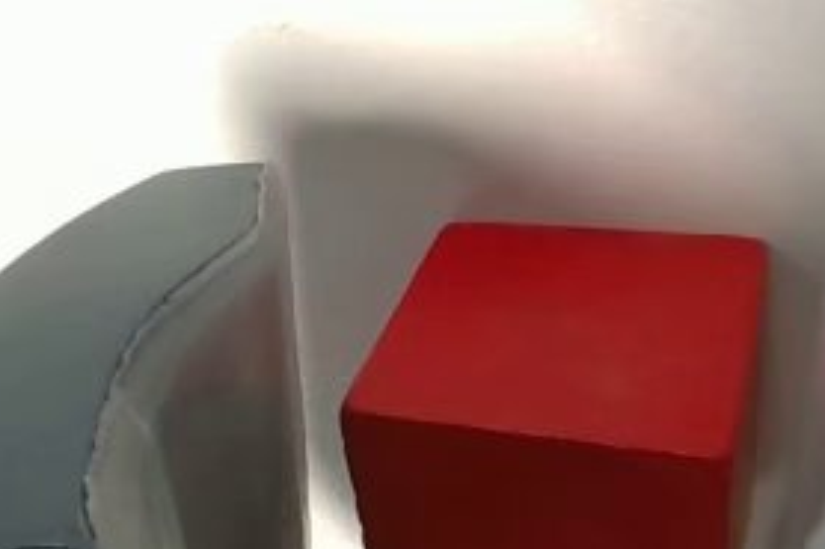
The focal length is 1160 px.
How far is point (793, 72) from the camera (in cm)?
12.5
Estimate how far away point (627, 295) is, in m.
0.131
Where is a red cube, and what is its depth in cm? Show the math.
Pixel: (550, 402)
Endpoints: (342, 418), (739, 443)
Span in the image = √((739 − 342)² + (443 − 418)²) = 398 px
Physical span ≈ 3.9 cm
Distance = focal length × physical span / span in the image = 1160 × 3.9 / 398 = 11.4 cm
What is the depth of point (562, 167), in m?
0.143
